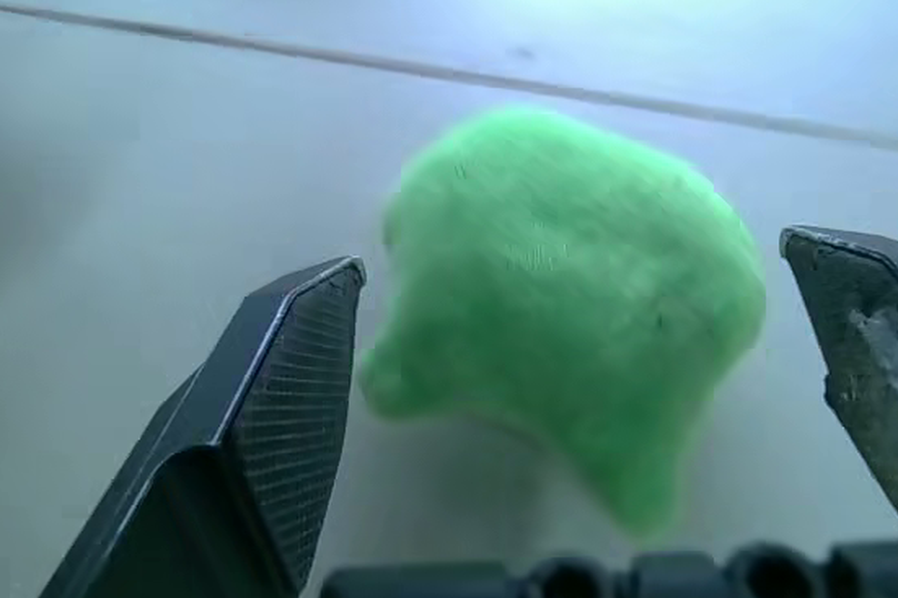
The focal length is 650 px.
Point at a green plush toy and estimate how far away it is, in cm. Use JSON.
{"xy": [571, 276], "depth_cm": 11.1}
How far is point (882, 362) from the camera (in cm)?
7.6
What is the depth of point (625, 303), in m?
0.11
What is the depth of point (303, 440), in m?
0.08
